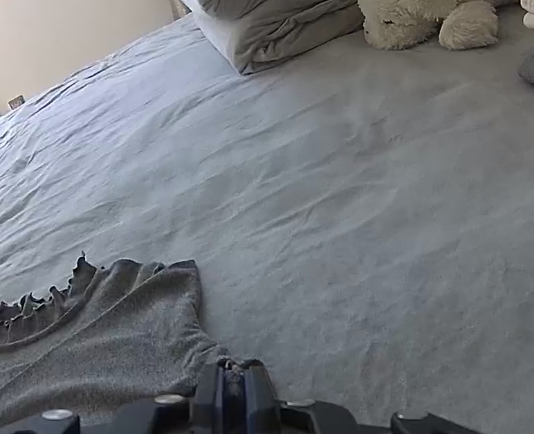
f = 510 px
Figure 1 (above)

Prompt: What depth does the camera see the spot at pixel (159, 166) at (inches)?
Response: 25.1

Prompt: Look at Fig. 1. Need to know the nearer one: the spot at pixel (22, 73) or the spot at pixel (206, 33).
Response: spot at pixel (206, 33)

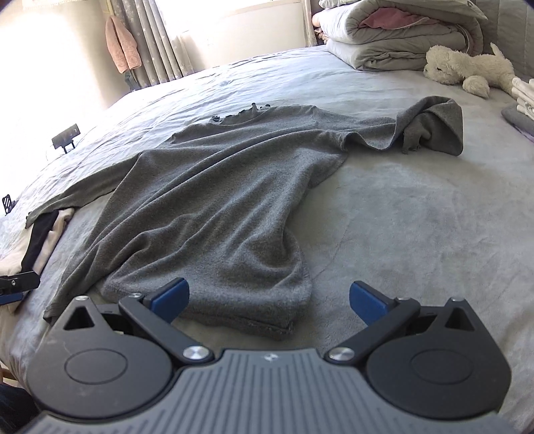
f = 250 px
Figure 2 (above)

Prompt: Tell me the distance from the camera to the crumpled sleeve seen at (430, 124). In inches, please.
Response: 10.0

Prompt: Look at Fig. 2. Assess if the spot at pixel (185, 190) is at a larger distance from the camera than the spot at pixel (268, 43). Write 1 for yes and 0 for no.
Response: 0

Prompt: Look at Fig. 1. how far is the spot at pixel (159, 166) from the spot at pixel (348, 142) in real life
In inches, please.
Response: 9.9

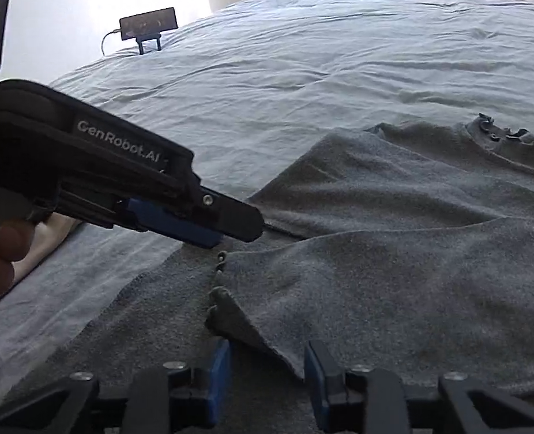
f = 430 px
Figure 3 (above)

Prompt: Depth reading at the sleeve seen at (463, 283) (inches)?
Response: 7.9

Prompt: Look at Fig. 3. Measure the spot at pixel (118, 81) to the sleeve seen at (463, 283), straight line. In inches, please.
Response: 32.6

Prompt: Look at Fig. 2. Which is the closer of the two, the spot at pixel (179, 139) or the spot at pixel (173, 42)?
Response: spot at pixel (179, 139)

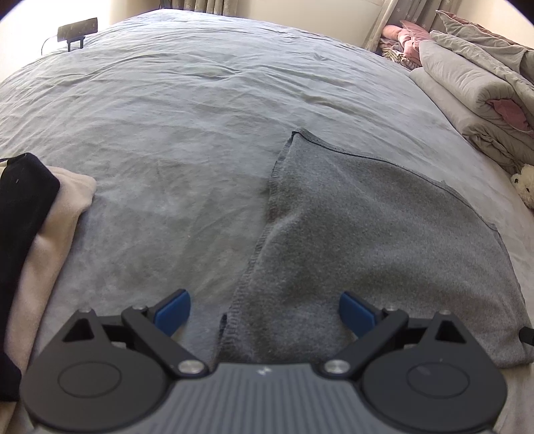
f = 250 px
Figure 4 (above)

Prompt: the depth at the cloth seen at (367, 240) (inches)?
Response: 7.5

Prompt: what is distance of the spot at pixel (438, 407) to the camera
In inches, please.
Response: 1.4

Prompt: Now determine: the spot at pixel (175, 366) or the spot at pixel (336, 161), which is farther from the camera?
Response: spot at pixel (336, 161)

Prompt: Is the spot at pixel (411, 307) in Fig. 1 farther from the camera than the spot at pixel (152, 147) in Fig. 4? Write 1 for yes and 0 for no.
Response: 1

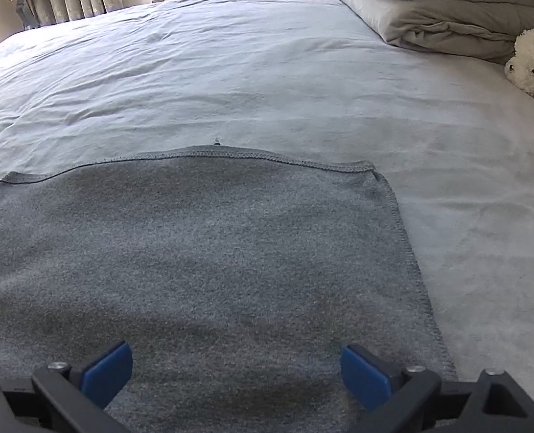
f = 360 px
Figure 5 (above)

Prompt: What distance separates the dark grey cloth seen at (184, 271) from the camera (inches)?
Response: 8.0

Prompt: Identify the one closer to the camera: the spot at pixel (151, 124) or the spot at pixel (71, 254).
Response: spot at pixel (71, 254)

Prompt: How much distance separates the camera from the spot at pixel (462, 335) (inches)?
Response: 6.9

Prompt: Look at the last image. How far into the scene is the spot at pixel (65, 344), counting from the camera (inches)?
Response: 6.9

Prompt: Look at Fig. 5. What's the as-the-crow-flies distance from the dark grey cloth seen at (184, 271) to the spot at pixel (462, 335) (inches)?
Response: 6.5

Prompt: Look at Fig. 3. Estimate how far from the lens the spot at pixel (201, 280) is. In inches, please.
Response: 10.1

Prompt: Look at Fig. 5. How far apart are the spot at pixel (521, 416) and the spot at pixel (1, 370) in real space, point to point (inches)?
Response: 9.5

